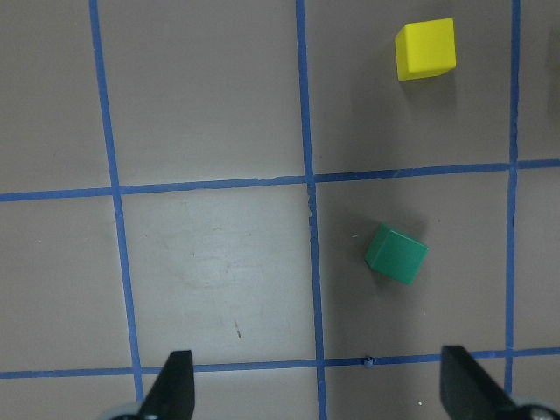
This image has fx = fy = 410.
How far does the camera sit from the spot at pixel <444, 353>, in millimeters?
138mm
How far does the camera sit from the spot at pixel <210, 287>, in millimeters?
533mm
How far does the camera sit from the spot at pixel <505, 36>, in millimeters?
456mm
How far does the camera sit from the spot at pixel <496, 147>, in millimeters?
484mm
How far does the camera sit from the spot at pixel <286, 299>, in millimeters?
533mm
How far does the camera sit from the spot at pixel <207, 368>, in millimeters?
556mm
